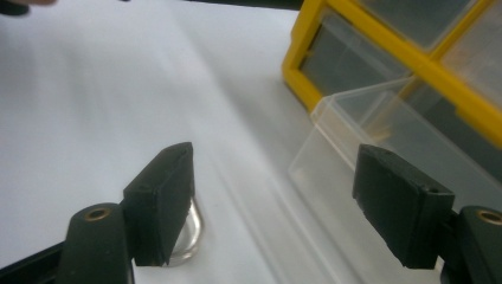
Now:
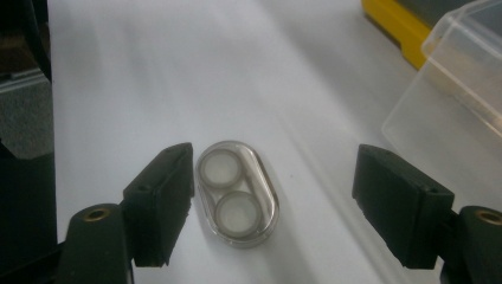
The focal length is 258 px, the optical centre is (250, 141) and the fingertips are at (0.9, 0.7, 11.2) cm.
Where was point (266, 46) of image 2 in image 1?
[204, 94]
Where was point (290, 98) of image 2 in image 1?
[220, 140]
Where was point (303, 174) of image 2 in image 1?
[226, 203]
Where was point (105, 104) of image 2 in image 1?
[35, 124]
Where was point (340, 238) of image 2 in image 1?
[253, 258]
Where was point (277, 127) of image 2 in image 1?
[207, 162]
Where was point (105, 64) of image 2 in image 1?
[41, 85]
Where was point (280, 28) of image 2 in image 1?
[216, 81]
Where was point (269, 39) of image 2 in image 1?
[206, 88]
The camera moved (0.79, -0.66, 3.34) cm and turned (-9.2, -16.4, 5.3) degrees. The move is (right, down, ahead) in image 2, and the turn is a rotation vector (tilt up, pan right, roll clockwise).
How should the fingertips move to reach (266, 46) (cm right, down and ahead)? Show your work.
Same point in image 1: (204, 94)
Lens distortion: small
Corrected for the turn = (204, 94) rotated by (9.2, 16.4, -5.3) degrees = (272, 51)
Parallax in x = 272 - 266 = 6 px, too small to triangulate
Depth by eye ≈ 23.9 cm
Right of the camera = (x - centre x) * depth / focal length = (266 - 250) * 23.9 / 258 = 1.5 cm
Down from the camera = (y - centre y) * depth / focal length = (46 - 141) * 23.9 / 258 = -8.8 cm
From the fingertips = (right, down, depth) - fingertips = (1.5, -8.8, 23.9) - (0.9, 0.7, 11.2) = (0.6, -9.5, 12.7) cm
Is that point where the fingertips would close? no
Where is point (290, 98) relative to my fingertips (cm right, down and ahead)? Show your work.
Same point in image 1: (220, 140)
Lens distortion: small
Corrected for the turn = (220, 140) rotated by (9.2, 16.4, -5.3) degrees = (293, 97)
Parallax in x = 293 - 290 = 3 px, too small to triangulate
Depth by eye ≈ 20.7 cm
Right of the camera = (x - centre x) * depth / focal length = (290 - 250) * 20.7 / 258 = 3.2 cm
Down from the camera = (y - centre y) * depth / focal length = (98 - 141) * 20.7 / 258 = -3.5 cm
From the fingertips = (right, down, depth) - fingertips = (3.2, -3.5, 20.7) - (0.9, 0.7, 11.2) = (2.3, -4.2, 9.5) cm
Is that point where the fingertips would close? no
